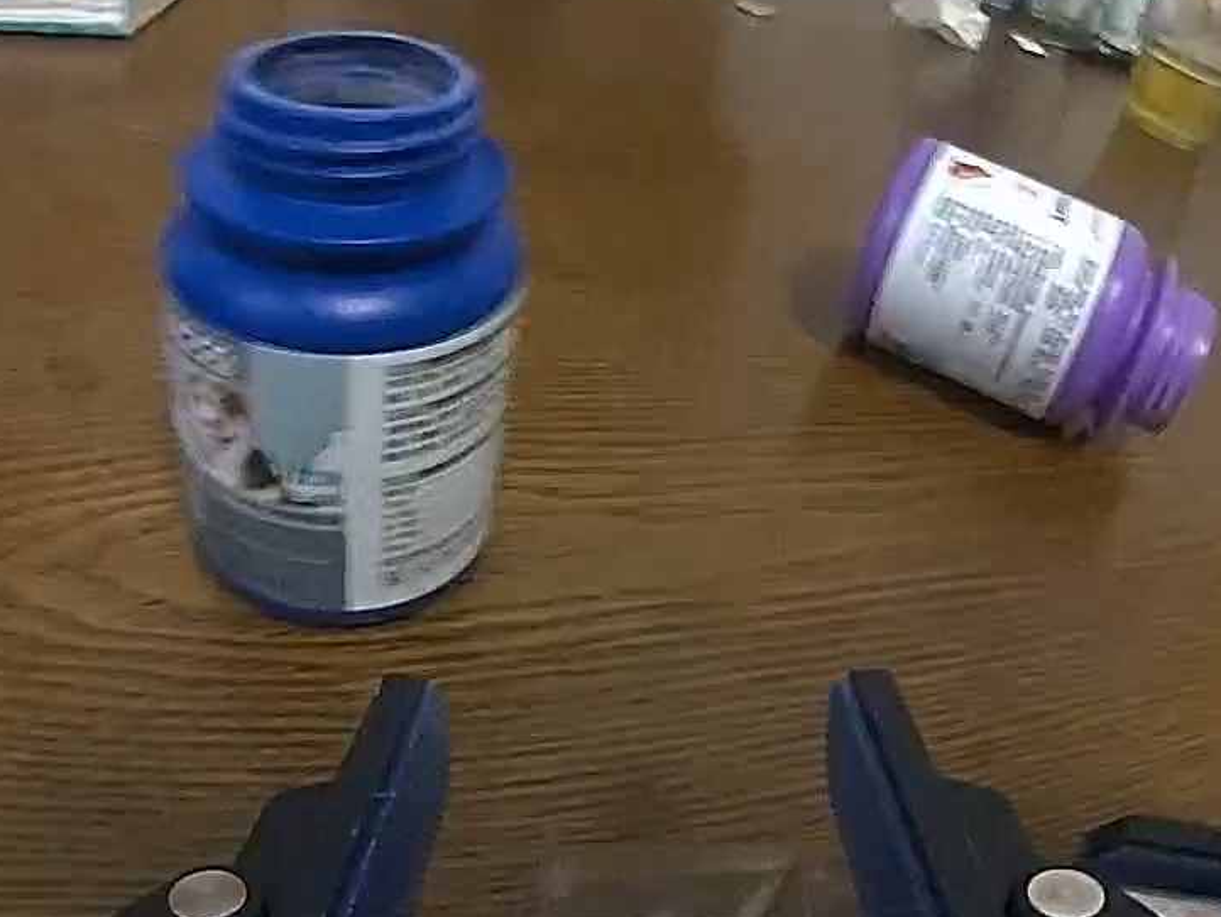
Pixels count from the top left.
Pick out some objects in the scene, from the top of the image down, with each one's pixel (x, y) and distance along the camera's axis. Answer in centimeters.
1. blue plastic bottle: [342, 258], 14.9 cm
2. purple bottle: [1042, 302], 25.6 cm

